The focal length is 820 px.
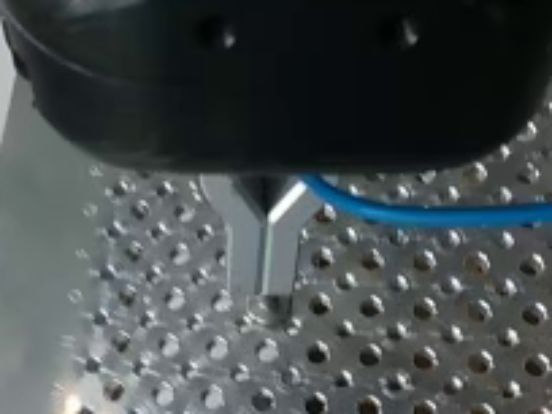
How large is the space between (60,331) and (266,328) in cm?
8.7

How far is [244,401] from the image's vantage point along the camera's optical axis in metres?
0.322

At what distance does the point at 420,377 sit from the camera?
320mm

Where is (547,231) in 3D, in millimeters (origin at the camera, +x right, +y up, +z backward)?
(107, -10, -340)

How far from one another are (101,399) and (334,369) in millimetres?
94

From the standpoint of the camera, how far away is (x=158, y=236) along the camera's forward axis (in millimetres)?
357

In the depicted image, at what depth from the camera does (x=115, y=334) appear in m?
0.338

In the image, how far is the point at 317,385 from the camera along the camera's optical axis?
0.323m

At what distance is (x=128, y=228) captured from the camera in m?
0.357

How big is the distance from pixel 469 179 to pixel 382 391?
97 mm

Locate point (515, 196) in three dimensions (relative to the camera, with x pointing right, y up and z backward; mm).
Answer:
(97, 4, -347)

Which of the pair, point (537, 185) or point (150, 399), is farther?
point (537, 185)

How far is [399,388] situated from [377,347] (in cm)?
1.7

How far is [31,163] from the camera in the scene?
376mm

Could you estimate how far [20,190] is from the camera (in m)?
0.371

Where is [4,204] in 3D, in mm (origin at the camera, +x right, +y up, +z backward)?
(-125, 1, -369)

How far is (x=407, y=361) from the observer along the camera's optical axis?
1.061 ft

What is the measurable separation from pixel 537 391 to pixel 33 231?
0.713 ft

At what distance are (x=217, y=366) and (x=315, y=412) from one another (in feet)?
0.138
